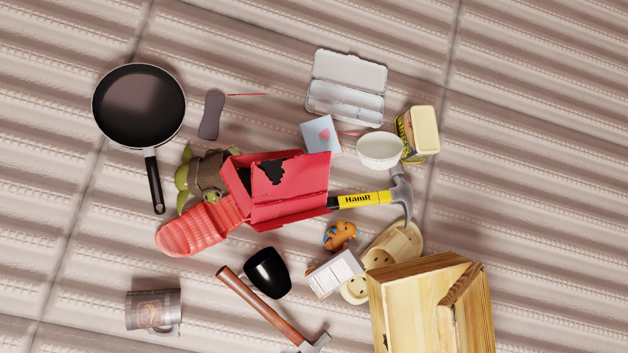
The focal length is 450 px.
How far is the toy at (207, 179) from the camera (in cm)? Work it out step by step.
Endpoints: (234, 145), (179, 214)
True span ~ 19.6 cm
Span in pixels = sqrt((234 - 179)**2 + (214 - 145)**2) = 88 px
Distance from the camera = focal length * true span / span in pixels = 450 * 19.6 / 88 = 100.2 cm
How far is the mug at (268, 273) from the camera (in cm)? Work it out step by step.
Endpoints: (246, 260), (290, 289)
True span ~ 11.9 cm
Span in pixels = sqrt((290 - 246)**2 + (289 - 260)**2) = 53 px
Distance from the camera = focal length * true span / span in pixels = 450 * 11.9 / 53 = 101.0 cm
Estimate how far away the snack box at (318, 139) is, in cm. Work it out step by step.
Endpoints: (318, 117), (332, 158)
True span ~ 10.4 cm
Span in pixels = sqrt((332 - 318)**2 + (158 - 117)**2) = 43 px
Distance from the camera = focal length * true span / span in pixels = 450 * 10.4 / 43 = 108.8 cm
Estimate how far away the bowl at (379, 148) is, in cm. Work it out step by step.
Endpoints: (356, 150), (403, 150)
True span ~ 11.7 cm
Span in pixels = 403 - 356 = 47 px
Distance from the camera = focal length * true span / span in pixels = 450 * 11.7 / 47 = 112.0 cm
